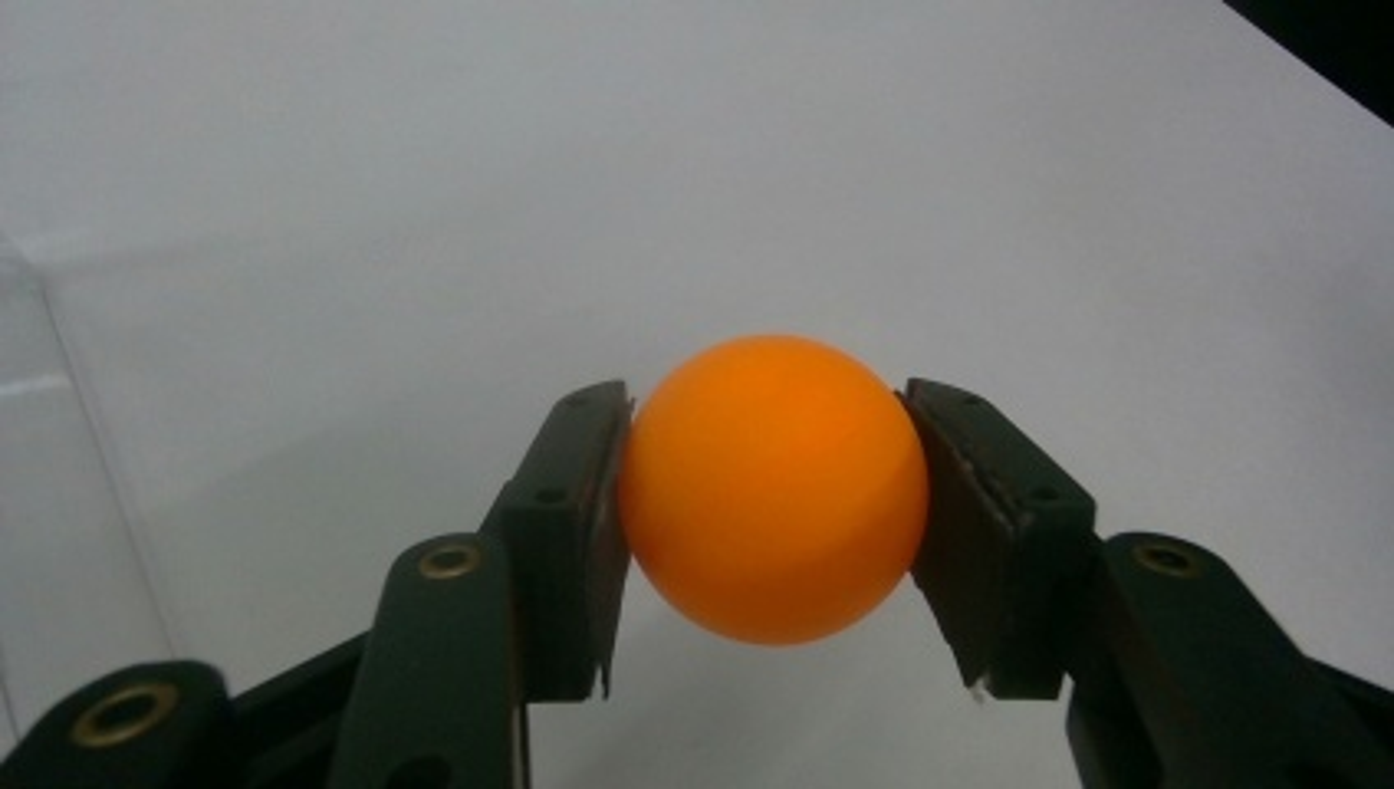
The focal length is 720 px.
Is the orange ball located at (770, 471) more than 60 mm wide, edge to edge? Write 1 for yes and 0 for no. 0
